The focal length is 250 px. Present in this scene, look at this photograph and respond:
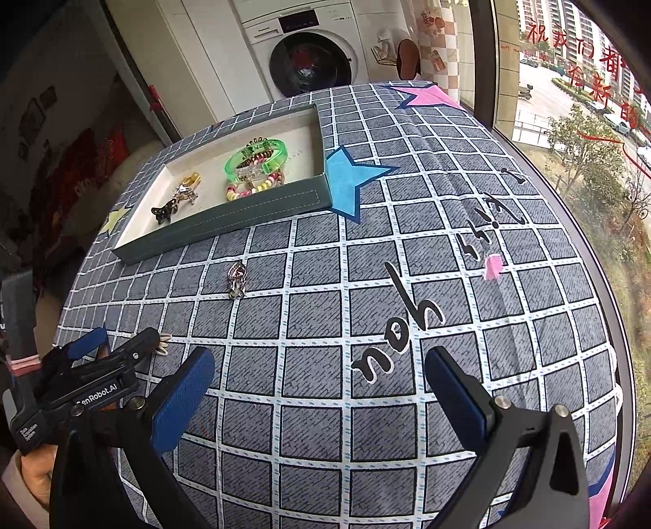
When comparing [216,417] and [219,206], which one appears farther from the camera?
[219,206]

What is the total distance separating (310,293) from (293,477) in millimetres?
126

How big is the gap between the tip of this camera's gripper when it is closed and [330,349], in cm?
2.6

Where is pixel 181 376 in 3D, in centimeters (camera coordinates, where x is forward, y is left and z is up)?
(7.4, 4.9, -3.5)

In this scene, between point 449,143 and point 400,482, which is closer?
point 400,482

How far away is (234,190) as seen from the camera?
26.0cm

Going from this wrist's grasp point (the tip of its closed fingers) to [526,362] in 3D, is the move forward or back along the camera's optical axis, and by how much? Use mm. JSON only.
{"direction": "back", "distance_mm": 20}

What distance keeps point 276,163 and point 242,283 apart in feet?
0.439

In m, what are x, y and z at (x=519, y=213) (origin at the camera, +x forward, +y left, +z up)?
(0.163, -0.177, 0.057)

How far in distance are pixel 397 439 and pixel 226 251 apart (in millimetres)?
207

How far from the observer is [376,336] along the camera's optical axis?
5.89 inches

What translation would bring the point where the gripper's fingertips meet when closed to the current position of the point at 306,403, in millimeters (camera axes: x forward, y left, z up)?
(8, 8, -39)

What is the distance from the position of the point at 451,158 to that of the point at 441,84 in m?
0.913

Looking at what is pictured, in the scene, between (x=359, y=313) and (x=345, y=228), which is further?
(x=345, y=228)

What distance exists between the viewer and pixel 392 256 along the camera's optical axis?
0.176m

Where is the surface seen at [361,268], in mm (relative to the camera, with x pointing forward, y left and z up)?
(178, -31, 7)

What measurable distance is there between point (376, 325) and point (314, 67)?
1.378 meters

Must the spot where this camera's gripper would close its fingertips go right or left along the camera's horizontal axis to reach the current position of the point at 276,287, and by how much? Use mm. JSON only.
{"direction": "left", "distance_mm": 32}

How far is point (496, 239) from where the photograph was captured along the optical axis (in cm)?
15.8

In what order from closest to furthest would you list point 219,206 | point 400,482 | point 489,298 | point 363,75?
point 400,482, point 489,298, point 219,206, point 363,75

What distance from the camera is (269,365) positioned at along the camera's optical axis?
0.156m

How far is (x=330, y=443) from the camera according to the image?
12.1cm

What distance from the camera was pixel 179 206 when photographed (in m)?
0.296

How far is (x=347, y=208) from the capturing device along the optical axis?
213 millimetres

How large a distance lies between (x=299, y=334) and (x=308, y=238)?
0.082m

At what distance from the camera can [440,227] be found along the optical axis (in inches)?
7.01

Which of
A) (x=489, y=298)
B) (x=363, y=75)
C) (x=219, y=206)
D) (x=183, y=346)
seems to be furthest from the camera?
(x=363, y=75)
